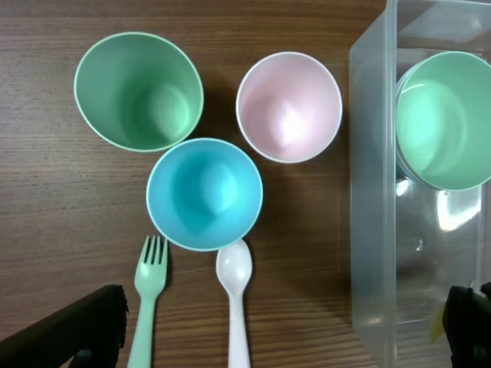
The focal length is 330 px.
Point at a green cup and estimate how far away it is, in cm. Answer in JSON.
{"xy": [453, 102], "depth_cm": 32.8}
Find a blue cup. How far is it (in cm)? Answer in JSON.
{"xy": [206, 188], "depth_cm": 30.0}
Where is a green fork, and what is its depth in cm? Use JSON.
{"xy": [153, 260], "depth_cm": 29.3}
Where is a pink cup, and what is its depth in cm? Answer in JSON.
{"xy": [289, 105], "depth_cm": 31.1}
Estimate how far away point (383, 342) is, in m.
0.26
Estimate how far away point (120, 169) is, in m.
0.29
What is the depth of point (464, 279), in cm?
37.1
